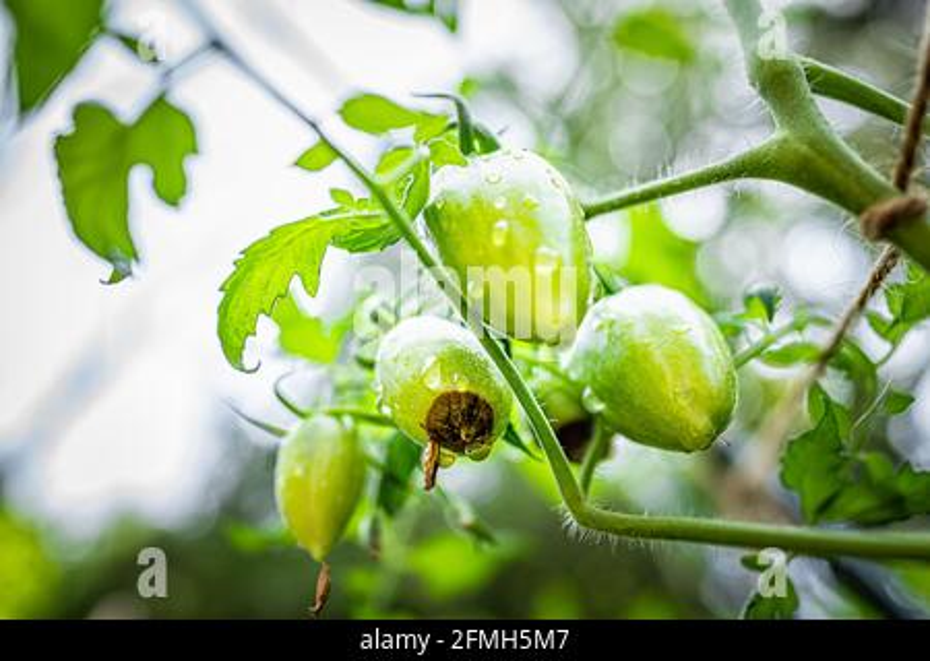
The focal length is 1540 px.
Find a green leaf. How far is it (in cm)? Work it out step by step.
Position in the image: (290, 263)
Opposite edges: (218, 325), (375, 205)
Apparent size = √((375 - 218)² + (325 - 205)²) = 198 px
Actual size ≈ 4.4 cm
Distance = focal length × actual size / apparent size = 1540 × 4.4 / 198 = 34.2 cm
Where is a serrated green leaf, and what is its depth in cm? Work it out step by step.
Position in the image: (112, 168)
Opposite edges: (83, 242), (160, 98)
Apparent size = √((160 - 83)² + (242 - 98)²) = 163 px
Actual size ≈ 3.5 cm
Distance = focal length × actual size / apparent size = 1540 × 3.5 / 163 = 33.1 cm
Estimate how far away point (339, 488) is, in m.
0.391
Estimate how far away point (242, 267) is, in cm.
34.7
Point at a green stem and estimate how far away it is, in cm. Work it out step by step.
Position in the image: (689, 180)
Opposite edges: (585, 211), (773, 155)
Apparent size = √((773 - 585)² + (211 - 155)²) = 196 px
Actual size ≈ 4.1 cm
Distance = focal length × actual size / apparent size = 1540 × 4.1 / 196 = 32.2 cm
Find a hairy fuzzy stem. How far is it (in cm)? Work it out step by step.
Position in the image: (594, 453)
Opposite edges: (583, 492), (604, 422)
Apparent size = √((604 - 583)² + (492 - 422)²) = 73 px
Actual size ≈ 1.8 cm
Distance = focal length × actual size / apparent size = 1540 × 1.8 / 73 = 38.0 cm
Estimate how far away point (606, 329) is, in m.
0.354
